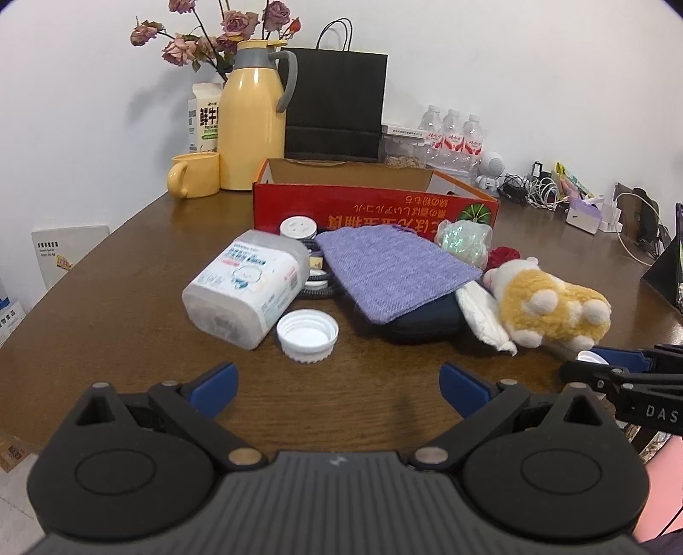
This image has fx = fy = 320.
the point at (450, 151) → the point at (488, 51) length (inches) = 14.6
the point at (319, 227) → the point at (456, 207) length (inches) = 7.1
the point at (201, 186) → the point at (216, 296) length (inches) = 17.0
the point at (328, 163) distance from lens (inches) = 21.8
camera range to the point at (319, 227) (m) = 0.377
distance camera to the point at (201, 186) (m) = 0.540
